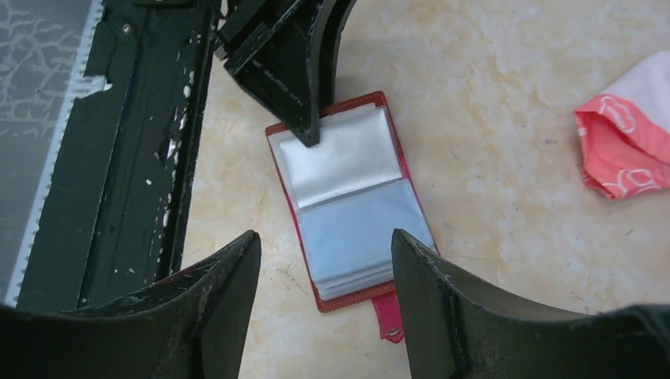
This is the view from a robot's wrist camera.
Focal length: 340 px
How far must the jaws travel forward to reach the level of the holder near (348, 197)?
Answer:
9.3 centimeters along the approach axis.
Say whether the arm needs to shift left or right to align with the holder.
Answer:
Right, judging by the image.
